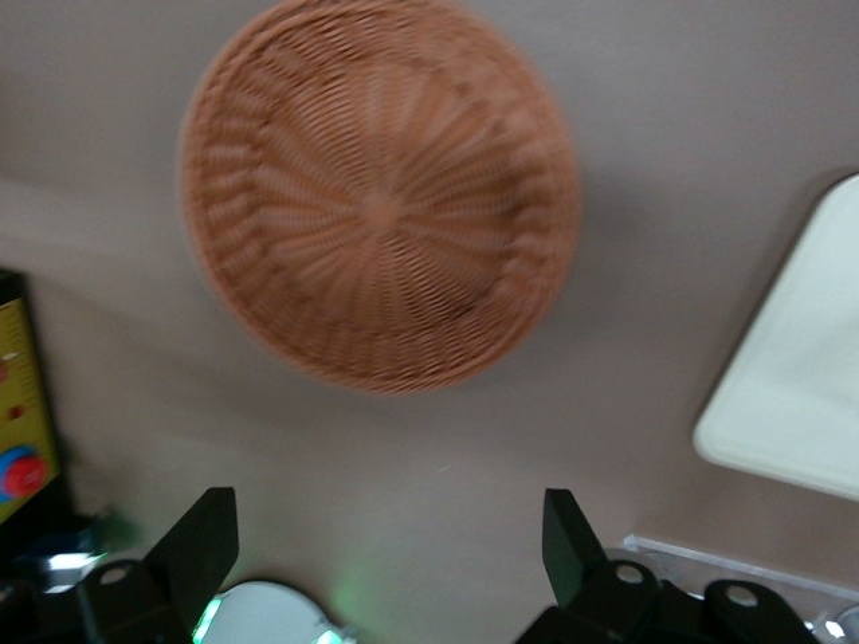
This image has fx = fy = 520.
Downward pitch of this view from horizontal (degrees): 64
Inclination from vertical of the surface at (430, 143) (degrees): 89
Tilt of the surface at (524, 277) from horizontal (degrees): 55
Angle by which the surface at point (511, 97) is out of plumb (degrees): 40
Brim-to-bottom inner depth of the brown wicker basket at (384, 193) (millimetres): 46
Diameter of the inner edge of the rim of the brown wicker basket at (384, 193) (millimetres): 278
